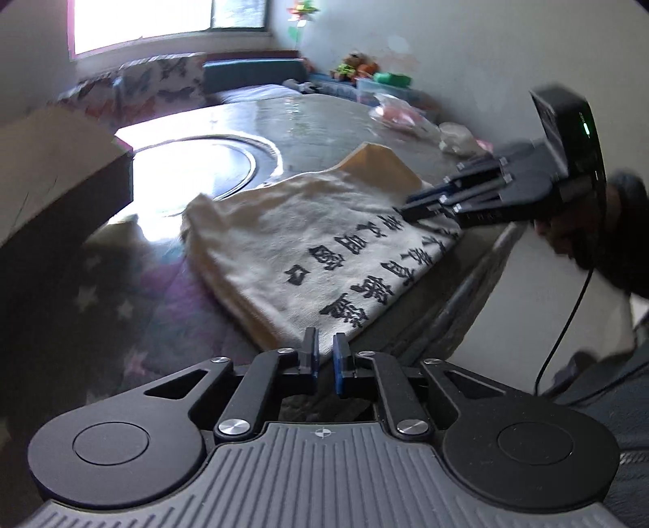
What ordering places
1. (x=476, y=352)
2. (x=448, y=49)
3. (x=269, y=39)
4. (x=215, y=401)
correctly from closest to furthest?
(x=215, y=401), (x=476, y=352), (x=448, y=49), (x=269, y=39)

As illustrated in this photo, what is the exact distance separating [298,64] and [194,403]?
2905mm

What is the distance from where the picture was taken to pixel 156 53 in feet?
6.06

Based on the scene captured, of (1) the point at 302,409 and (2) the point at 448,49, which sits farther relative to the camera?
(2) the point at 448,49

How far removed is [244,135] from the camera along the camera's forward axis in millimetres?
466

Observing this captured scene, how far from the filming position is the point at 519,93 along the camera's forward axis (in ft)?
4.65

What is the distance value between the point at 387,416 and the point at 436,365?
3.5cm

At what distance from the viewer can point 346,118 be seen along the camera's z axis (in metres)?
0.60

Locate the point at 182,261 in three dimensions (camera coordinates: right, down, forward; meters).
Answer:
(-0.110, -0.004, 0.220)

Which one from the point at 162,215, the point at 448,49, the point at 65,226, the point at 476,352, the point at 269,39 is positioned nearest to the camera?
the point at 65,226

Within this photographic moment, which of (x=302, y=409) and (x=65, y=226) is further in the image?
(x=65, y=226)

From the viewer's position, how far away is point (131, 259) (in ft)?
0.71

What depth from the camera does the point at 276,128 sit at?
1.648 ft

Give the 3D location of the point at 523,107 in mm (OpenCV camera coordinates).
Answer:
(1305, -1037, 1446)

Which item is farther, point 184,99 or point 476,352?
point 184,99

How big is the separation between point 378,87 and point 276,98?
1471 mm

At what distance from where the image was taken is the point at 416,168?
0.42 m

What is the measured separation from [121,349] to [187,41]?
300.1cm

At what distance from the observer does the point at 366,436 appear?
5.7 centimetres

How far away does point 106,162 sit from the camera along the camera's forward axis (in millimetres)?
205

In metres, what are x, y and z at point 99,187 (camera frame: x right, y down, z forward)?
(-0.198, -0.070, 0.208)

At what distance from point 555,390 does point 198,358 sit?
1.10 meters

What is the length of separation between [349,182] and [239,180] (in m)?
0.13
